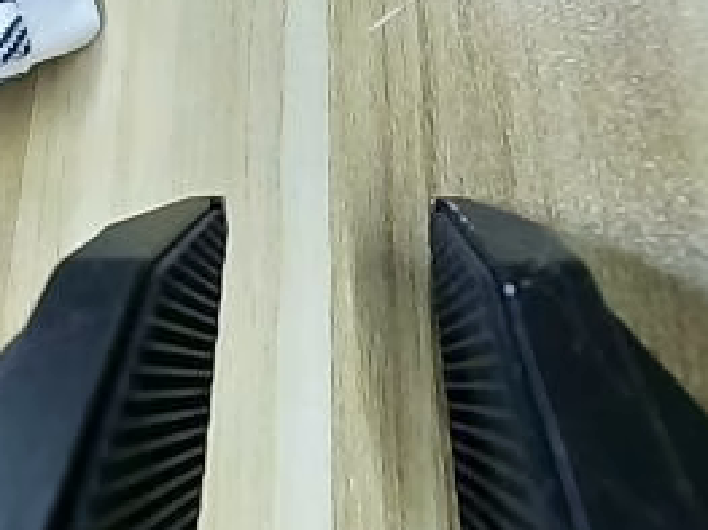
Compared with the surface at (682, 407), is the surface at (682, 106) closer to the camera?

No

Estimate the distance that separates the surface at (682, 407) and the surface at (693, 119). (in inches) Tell me briefly.

My estimate is 1.8 inches.

what depth is the surface at (160, 90) at
(in inches) Tell me briefly.

7.0 inches from the camera.

How much further from the lens than the surface at (687, 402) is the surface at (92, 73)? (in inches) Tell me briefly.

Roughly 5.1 inches.

